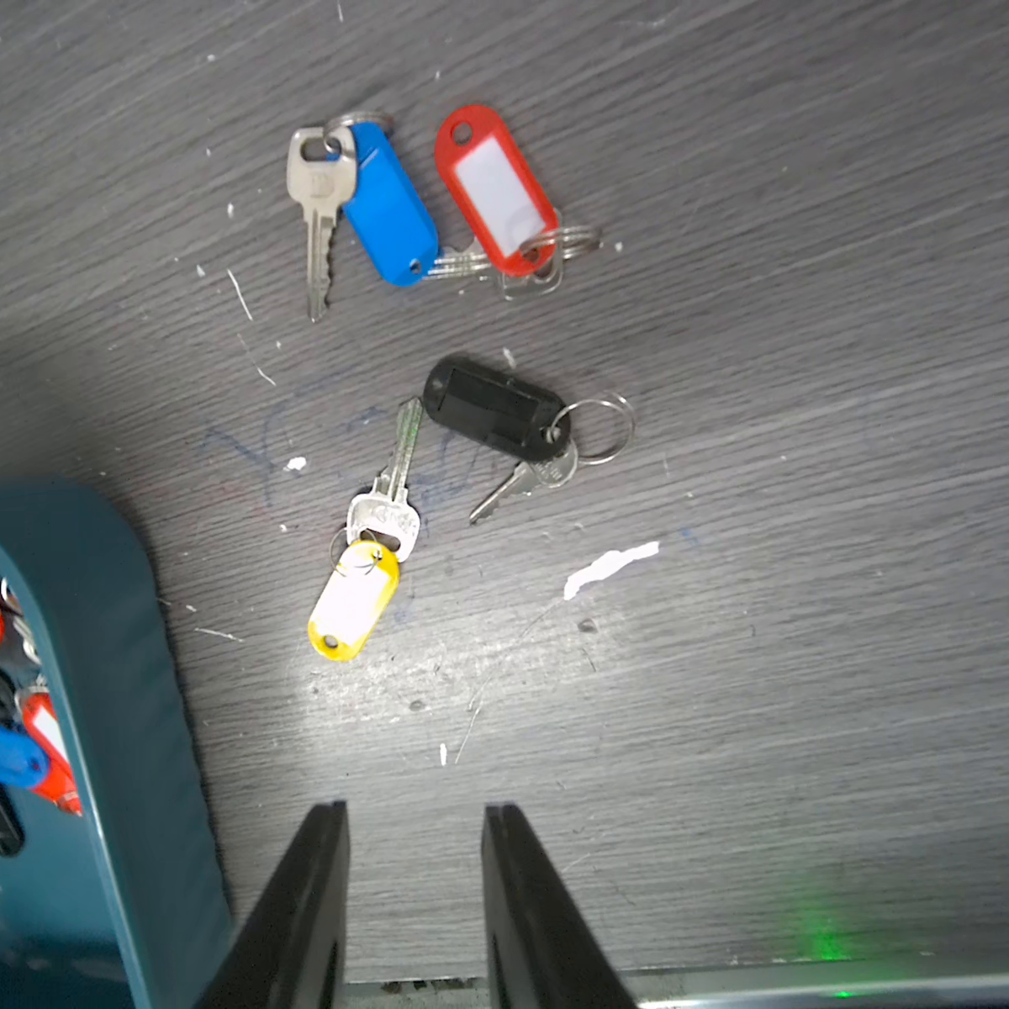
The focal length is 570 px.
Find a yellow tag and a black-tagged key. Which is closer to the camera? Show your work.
Yellow tag: pixel (362, 583), depth ~ 20.1 cm
Black-tagged key: pixel (480, 401), depth ~ 18.0 cm
Depths: 18.0 < 20.1
Closer to the camera: black-tagged key
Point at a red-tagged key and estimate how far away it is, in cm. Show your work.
Position in the image: (502, 201)
Edges: (451, 114), (540, 265)
Size in the image = sqrt((540 - 451)**2 + (265 - 114)**2) = 175 px
Actual size ~ 4.9 cm
Distance = focal length * actual size / size in the image = 570 * 4.9 / 175 = 16.0 cm
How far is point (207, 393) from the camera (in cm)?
20.4
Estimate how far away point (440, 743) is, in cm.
21.6
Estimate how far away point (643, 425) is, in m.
0.176
